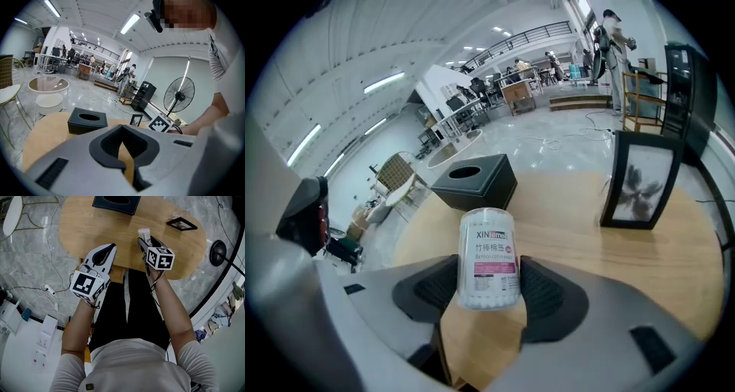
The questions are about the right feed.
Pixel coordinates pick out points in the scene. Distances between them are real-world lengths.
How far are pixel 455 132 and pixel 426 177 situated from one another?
8.601 ft

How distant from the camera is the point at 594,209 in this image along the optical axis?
179mm

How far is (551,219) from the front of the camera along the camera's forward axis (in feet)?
0.692

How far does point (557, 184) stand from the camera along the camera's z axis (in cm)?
25.5

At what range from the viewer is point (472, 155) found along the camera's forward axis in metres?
0.865

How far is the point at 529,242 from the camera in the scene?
0.205m

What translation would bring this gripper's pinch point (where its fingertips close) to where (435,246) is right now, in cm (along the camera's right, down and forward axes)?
(-14.6, 8.3, 19.4)

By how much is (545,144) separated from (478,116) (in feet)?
10.336

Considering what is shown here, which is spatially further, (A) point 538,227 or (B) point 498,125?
(B) point 498,125

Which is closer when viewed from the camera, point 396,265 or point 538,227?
point 538,227

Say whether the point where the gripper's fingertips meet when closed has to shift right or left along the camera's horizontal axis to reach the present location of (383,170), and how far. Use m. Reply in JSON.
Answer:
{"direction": "left", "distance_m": 1.577}

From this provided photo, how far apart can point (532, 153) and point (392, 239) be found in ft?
7.370

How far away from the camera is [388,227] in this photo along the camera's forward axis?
1.685 meters

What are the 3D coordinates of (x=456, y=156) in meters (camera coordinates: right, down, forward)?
(-0.236, -0.304, 0.785)

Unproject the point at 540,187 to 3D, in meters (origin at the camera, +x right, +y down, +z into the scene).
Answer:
(0.129, -0.029, 0.273)

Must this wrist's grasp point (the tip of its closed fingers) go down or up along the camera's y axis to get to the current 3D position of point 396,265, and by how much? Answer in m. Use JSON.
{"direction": "down", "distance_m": 0.191}

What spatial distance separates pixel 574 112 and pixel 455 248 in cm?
267.7

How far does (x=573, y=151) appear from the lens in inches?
37.06

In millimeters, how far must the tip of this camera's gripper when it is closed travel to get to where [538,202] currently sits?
192

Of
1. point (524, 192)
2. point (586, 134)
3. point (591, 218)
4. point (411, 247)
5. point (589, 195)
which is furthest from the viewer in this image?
point (586, 134)

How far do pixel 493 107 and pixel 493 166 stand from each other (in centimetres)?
432.0

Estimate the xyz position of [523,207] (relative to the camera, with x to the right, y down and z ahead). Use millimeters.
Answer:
(80, 19, 260)

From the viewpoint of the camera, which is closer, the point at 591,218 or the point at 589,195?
the point at 591,218

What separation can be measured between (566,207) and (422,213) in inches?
19.96

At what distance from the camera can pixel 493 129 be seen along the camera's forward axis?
97.92 inches

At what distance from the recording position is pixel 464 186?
23.8cm

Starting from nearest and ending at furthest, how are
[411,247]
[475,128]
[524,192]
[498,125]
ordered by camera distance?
[524,192] < [411,247] < [498,125] < [475,128]
